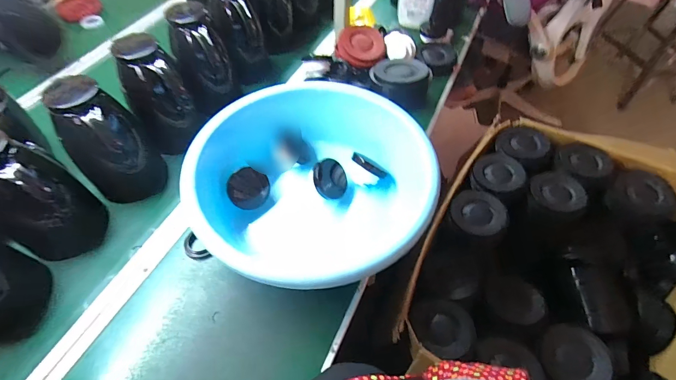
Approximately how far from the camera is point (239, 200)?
2.004 feet

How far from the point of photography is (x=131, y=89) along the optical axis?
0.624 metres

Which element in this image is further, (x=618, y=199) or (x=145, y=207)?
(x=618, y=199)

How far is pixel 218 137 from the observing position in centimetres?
58.4

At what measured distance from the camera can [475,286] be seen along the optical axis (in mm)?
661

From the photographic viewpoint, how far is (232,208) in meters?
0.593

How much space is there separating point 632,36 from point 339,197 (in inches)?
90.59

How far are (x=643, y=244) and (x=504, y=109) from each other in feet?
4.201

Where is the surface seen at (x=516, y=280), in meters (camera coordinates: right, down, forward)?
(0.358, 0.181, 0.686)

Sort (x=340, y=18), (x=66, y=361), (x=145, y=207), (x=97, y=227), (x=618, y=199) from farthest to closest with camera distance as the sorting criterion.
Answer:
(x=340, y=18)
(x=618, y=199)
(x=145, y=207)
(x=97, y=227)
(x=66, y=361)

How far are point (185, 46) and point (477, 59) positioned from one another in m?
1.302

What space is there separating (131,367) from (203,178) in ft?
0.955

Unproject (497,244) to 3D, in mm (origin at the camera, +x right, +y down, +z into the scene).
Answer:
(322, 111, 691)

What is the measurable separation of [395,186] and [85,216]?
54.8 centimetres

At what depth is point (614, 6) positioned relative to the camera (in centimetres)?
189.1

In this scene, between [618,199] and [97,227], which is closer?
[97,227]

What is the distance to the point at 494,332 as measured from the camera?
63.5 cm

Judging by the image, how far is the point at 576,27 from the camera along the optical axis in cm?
132.0

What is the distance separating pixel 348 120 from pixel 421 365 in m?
0.444

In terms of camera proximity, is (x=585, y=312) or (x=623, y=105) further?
(x=623, y=105)

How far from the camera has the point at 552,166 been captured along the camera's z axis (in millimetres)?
787

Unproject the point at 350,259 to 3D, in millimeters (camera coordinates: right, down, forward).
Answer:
(22, 116, 575)

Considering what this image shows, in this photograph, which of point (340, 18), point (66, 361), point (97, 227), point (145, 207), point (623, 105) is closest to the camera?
point (66, 361)
